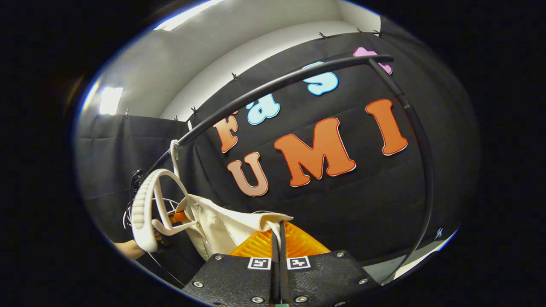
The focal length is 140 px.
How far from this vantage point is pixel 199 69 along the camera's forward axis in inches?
50.98

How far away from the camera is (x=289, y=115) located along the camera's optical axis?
29.54 inches

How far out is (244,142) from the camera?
0.924 meters

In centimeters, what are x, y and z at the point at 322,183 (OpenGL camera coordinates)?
(26.0, -16.3, -69.3)

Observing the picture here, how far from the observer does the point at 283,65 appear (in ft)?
2.424

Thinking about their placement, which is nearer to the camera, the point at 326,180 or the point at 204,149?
the point at 326,180

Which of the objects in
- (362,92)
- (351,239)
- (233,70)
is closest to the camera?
(362,92)

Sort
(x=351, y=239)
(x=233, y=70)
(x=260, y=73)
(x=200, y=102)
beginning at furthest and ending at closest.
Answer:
(x=200, y=102) → (x=233, y=70) → (x=260, y=73) → (x=351, y=239)

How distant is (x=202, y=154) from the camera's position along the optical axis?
1.149m

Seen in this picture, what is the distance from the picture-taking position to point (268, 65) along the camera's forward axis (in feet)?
2.614

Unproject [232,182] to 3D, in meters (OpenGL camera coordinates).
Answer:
(-0.364, -0.254, -1.109)

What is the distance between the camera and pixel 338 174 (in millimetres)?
648

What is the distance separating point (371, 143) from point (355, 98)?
272mm

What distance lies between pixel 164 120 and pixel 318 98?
4.413ft

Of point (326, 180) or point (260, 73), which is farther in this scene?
point (260, 73)

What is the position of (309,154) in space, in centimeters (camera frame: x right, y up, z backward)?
(18.8, 1.0, -70.9)

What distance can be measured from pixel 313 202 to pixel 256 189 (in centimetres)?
40.4

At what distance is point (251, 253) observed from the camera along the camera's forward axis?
84 millimetres

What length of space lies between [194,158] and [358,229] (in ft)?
4.737

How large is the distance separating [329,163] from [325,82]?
509 mm

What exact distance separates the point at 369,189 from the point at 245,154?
0.814 m

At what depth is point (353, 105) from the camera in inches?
22.47

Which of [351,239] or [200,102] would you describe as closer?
[351,239]
